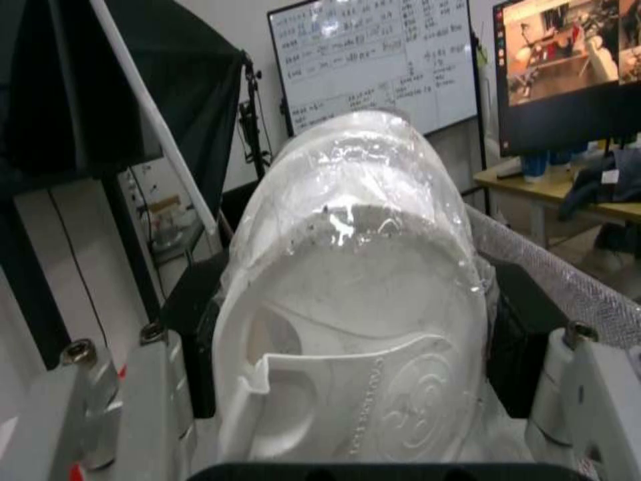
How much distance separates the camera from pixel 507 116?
107.1 centimetres

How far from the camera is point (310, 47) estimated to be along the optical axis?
219.9 centimetres

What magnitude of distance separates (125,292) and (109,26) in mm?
614

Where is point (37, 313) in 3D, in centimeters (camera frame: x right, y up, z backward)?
(-59.7, -11.5, -67.6)

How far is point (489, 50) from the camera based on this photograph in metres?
2.505

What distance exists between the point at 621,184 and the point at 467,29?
1952 mm

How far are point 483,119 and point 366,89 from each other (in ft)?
3.355

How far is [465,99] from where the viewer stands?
2.531 metres

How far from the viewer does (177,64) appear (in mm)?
1051

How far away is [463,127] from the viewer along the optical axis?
2788 millimetres

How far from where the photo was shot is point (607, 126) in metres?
0.934

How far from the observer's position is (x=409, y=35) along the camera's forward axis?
232.3cm

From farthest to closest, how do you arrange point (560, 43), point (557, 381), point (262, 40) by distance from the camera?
point (262, 40)
point (560, 43)
point (557, 381)

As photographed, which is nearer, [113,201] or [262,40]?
[113,201]

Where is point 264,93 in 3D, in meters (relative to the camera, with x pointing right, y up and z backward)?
(-0.405, 0.791, -2.320)

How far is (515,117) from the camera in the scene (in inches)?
41.72

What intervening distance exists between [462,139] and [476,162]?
22.1 cm

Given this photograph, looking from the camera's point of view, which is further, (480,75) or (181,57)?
(480,75)

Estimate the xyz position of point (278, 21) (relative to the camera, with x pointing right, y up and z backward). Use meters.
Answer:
(-0.281, 1.090, -2.131)

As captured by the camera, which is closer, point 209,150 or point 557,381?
point 557,381

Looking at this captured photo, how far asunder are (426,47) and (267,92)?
1195 mm

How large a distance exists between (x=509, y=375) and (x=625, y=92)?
1.184m

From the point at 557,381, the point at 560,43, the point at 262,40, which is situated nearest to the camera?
the point at 557,381
